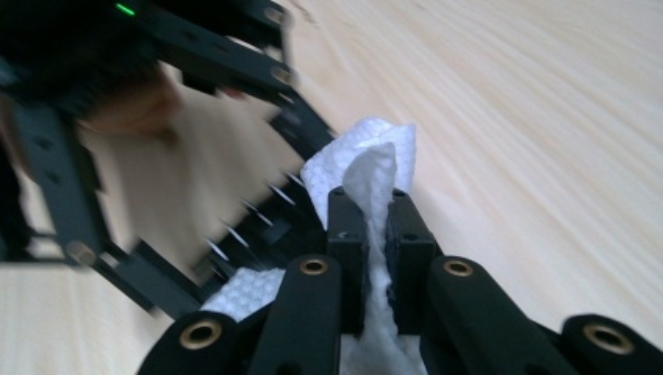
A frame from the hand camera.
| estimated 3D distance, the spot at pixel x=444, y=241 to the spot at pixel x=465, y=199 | 2.6cm |
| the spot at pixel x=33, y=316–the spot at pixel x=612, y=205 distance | 26.3cm |
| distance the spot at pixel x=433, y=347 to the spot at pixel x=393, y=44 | 21.5cm |
